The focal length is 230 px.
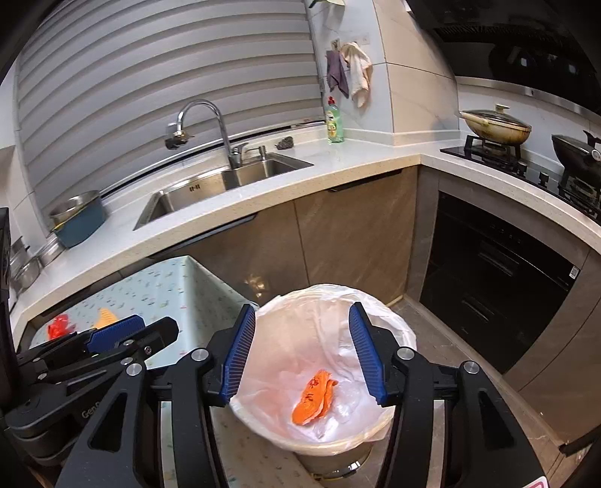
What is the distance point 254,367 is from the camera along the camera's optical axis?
1.096ft

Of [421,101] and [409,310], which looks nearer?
[421,101]

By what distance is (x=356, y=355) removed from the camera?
39.8cm

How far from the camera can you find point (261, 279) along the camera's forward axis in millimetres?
673

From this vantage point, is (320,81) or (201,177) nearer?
(201,177)

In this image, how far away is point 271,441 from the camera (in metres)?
0.184

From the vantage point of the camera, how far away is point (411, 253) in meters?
0.975

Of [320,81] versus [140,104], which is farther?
[320,81]

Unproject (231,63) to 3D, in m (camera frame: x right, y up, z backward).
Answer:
(-0.327, 0.874, -0.778)

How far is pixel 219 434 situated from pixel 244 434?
0.065 metres

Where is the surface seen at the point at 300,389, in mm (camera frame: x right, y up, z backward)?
(-3, -291, -436)

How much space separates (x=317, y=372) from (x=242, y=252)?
35.3 cm

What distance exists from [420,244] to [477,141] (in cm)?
55.2

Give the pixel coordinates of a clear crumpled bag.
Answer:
(346, 409)

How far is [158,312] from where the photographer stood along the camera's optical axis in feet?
1.130

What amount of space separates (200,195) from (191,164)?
6.33 inches

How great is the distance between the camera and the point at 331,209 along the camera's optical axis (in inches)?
26.23

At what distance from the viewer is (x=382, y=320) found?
0.310m
